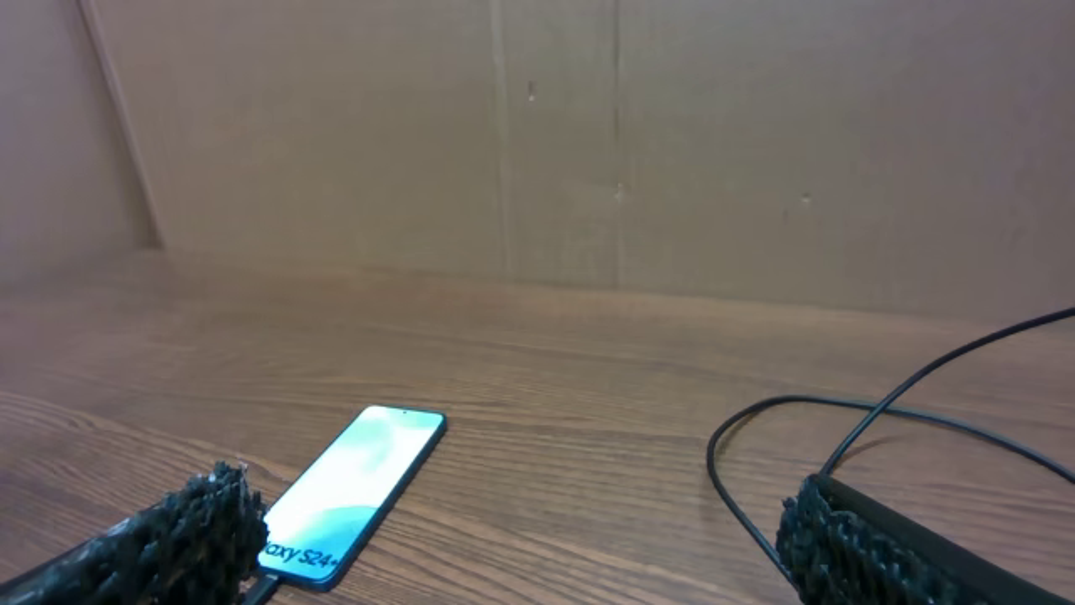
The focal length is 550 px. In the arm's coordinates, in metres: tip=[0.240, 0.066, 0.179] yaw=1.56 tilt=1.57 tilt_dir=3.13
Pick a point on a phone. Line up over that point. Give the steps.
Phone: pixel (326, 515)
Going straight down, the gripper lands: below the image
Gap right in the image ≈ -0.143 m
Gap up in the image ≈ 0.183 m
Image right, in the arm's axes = (cos(yaw), sin(yaw)) = (cos(1.56), sin(1.56)) = (0.011, 1.000)
Image up, in the arm's axes = (-sin(yaw), cos(yaw)) = (-1.000, 0.011)
Move = gap right × image right + gap up × image up = -0.143 × (0.011, 1.000) + 0.183 × (-1.000, 0.011) = (-0.185, -0.141) m
Goal = tip + move = (0.240, 0.066) + (-0.185, -0.141) = (0.055, -0.075) m
Length of the move = √((-0.185)² + (-0.141)²) = 0.233 m
Lined up before the move (within 0.02 m)? 0.233 ≥ 0.02, so no
